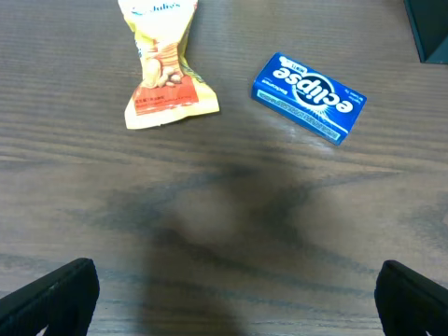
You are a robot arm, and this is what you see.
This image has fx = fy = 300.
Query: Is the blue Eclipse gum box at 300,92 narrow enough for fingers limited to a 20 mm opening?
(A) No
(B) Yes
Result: (A) No
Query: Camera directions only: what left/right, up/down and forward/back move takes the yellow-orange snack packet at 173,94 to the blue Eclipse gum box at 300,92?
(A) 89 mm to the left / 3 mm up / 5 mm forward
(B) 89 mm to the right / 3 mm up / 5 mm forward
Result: (B) 89 mm to the right / 3 mm up / 5 mm forward
